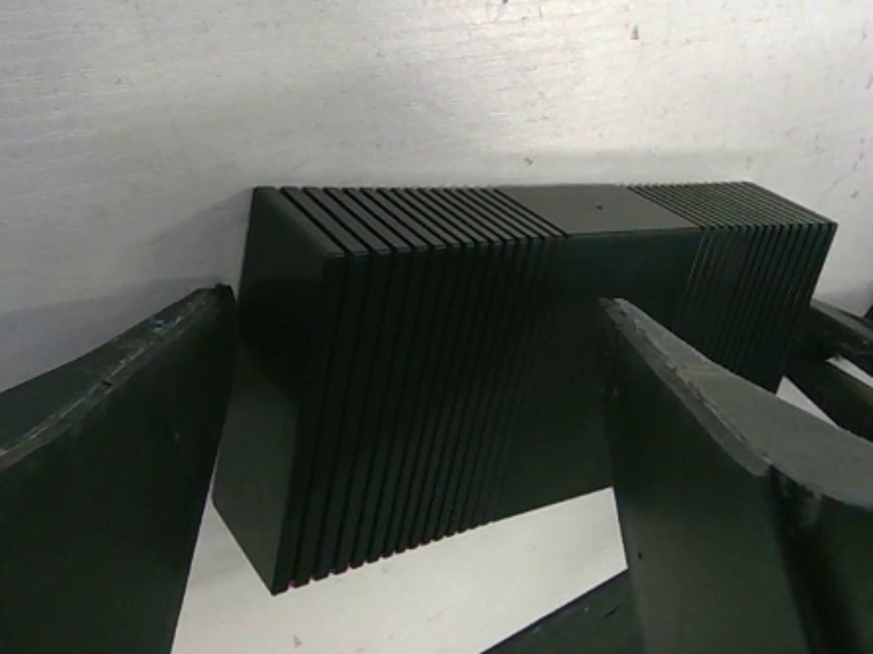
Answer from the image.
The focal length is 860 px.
The gap from the gripper tips to the ribbed black box seen at (411, 429) is around 0.021 metres.
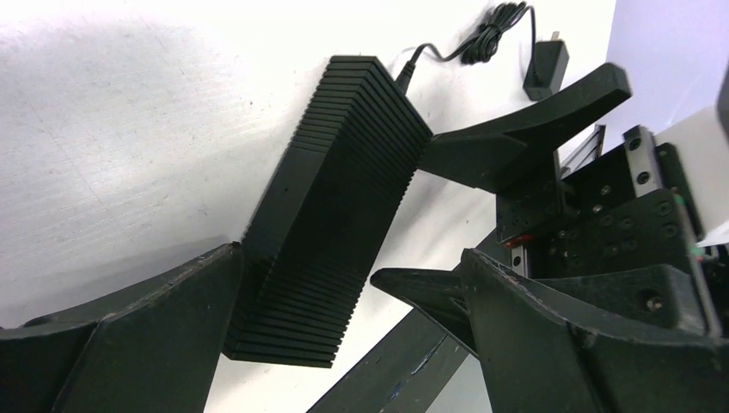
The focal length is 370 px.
The gap from the gripper tips to the small black wall adapter is around 0.304 metres.
